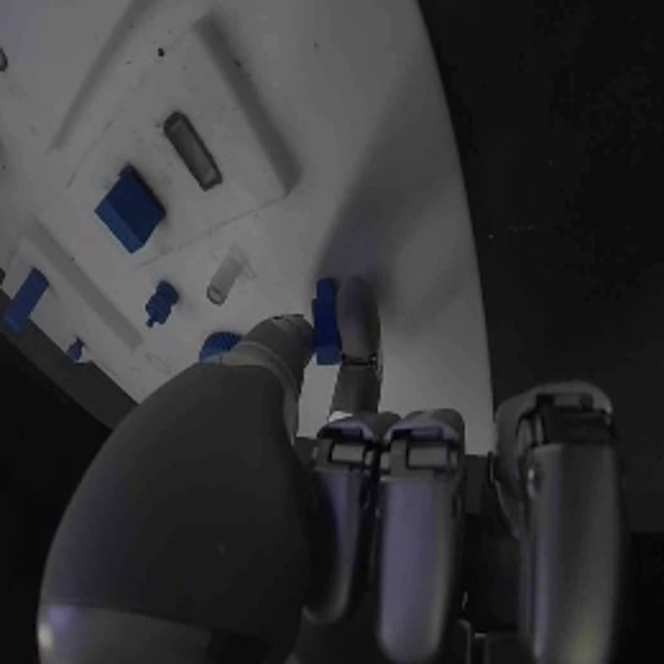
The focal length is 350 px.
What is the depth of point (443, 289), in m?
0.120
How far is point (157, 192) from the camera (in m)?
0.124
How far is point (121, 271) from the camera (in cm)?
19.3
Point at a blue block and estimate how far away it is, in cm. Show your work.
Position in the image: (131, 213)
Edges: (113, 188), (150, 233)
Span in pixels = √((150 - 113)² + (233 - 188)²) = 58 px
Real span ≈ 2.1 cm
Depth = focal length · real span / span in pixels = 350 · 2.1 / 58 = 12.7 cm
